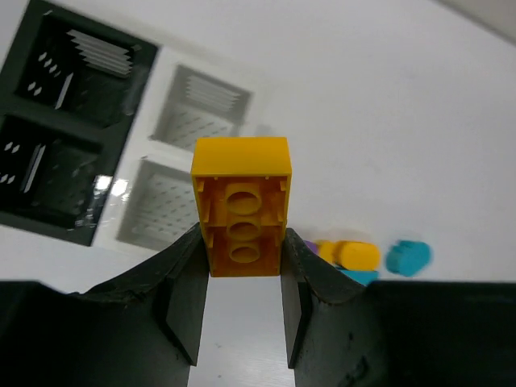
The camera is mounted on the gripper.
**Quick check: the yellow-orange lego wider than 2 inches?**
no

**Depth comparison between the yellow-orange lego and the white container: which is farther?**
the white container

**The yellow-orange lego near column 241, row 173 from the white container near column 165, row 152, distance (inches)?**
approximately 7.8 inches

